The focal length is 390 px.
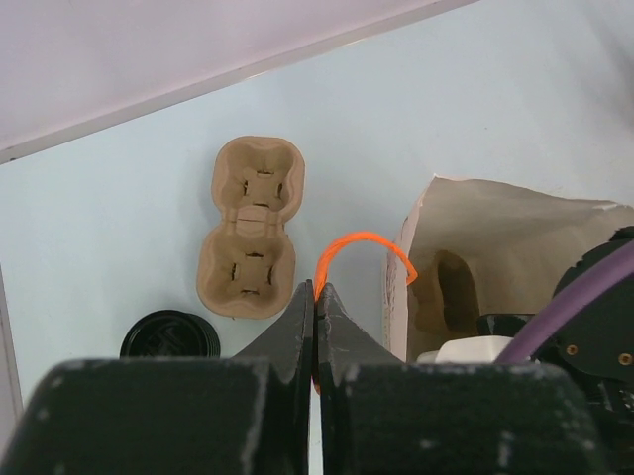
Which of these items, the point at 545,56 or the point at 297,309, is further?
the point at 545,56

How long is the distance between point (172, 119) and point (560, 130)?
53.6 centimetres

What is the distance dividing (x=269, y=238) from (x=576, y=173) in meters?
0.409

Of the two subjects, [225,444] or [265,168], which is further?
[265,168]

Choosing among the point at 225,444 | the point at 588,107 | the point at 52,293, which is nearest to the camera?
the point at 225,444

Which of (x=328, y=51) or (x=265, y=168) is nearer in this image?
(x=265, y=168)

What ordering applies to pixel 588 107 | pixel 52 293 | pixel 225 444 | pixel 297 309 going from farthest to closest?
pixel 588 107 → pixel 52 293 → pixel 297 309 → pixel 225 444

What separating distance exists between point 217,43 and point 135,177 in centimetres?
21.4

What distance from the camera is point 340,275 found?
0.484 meters

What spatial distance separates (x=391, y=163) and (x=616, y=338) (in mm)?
399

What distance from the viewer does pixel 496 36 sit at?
56.0 cm

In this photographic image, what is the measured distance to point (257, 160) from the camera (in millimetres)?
483

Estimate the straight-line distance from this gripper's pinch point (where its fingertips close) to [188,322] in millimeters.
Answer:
297

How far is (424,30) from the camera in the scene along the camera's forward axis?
0.567 metres

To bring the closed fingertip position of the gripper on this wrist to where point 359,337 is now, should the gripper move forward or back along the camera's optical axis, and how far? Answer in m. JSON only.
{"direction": "back", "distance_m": 0.061}

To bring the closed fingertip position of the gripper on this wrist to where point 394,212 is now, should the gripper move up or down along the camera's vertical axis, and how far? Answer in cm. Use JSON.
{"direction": "up", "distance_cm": 5.5}

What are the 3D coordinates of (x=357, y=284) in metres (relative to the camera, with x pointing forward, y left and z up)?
(0.481, -0.046, -0.054)

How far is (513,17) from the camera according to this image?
0.566 metres

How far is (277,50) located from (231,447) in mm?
616

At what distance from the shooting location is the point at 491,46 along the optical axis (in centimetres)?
55.6

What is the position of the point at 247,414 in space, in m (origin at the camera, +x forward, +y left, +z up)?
(0.032, 0.006, -0.015)

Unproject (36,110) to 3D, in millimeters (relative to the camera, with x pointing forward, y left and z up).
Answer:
(514, 381, 175)

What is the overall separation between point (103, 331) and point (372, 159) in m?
0.407

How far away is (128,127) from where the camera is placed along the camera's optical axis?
54.5 cm

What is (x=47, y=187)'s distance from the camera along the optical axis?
52.6 centimetres

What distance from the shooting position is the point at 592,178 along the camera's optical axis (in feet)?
1.651

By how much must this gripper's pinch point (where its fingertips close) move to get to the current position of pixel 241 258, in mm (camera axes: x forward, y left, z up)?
(321, 94, -4)
